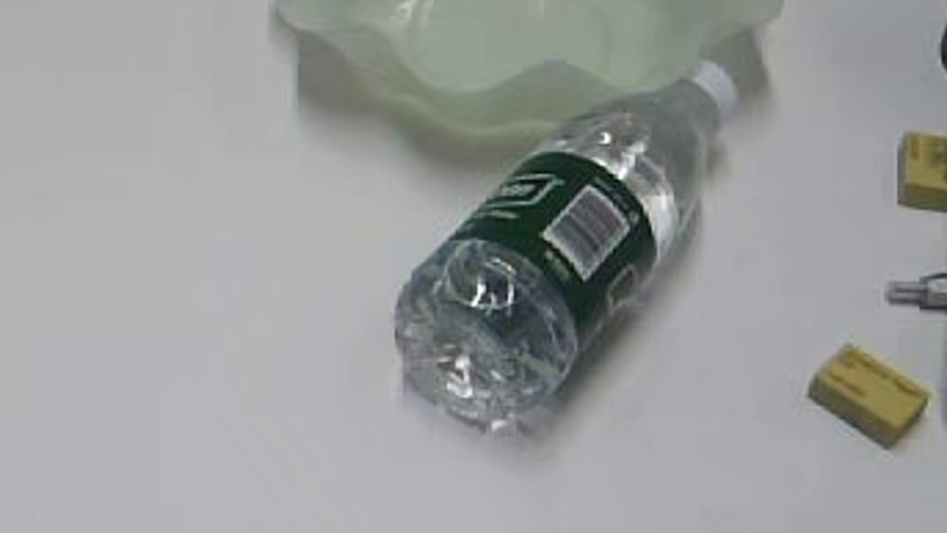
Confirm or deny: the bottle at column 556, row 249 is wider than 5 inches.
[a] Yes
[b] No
[b] No
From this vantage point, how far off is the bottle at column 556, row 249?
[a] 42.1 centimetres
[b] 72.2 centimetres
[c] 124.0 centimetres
[a] 42.1 centimetres
